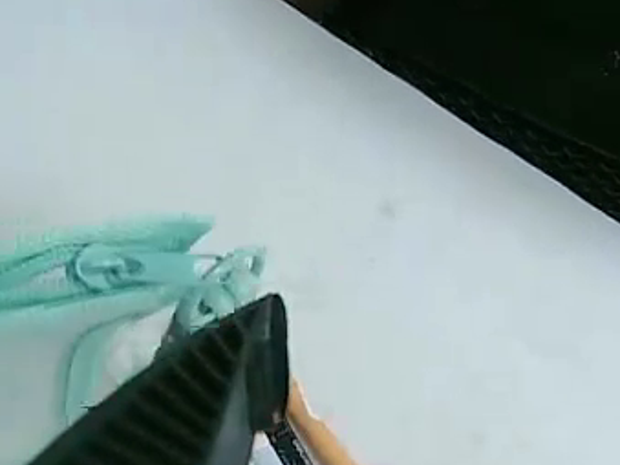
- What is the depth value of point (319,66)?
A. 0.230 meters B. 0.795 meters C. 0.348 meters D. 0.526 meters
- D
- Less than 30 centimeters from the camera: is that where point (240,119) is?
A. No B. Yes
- A
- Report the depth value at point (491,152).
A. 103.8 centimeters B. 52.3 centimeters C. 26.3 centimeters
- B
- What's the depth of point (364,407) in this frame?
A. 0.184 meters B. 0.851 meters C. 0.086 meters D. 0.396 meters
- D
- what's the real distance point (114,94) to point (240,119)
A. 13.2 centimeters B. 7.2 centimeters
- B
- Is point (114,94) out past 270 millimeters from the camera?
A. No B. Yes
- B
